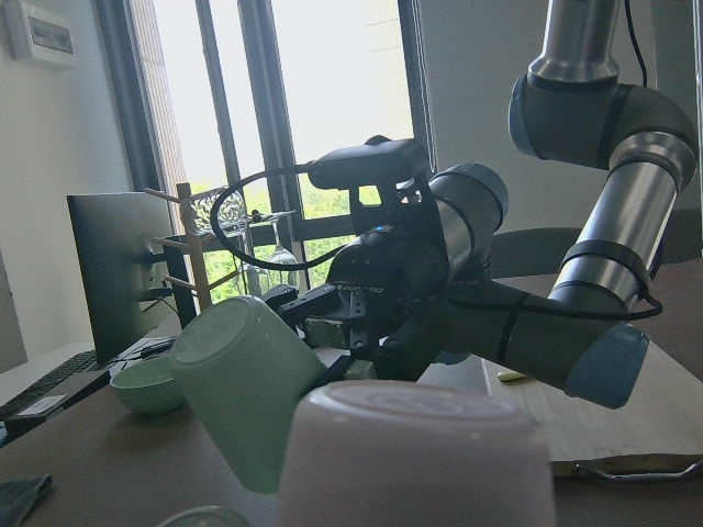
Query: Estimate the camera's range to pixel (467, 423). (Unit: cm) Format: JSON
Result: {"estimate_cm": 10.8}
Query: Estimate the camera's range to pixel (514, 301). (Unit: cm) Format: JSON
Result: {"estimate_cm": 41.3}
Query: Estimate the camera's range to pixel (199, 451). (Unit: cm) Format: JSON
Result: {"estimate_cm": 62.4}
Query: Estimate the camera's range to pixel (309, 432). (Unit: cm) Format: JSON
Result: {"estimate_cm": 11.3}
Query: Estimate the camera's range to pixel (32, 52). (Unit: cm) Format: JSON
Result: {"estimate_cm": 226.0}
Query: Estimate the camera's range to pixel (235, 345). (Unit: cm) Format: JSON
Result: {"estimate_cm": 25.4}
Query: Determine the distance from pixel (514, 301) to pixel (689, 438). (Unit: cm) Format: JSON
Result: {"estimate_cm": 24.0}
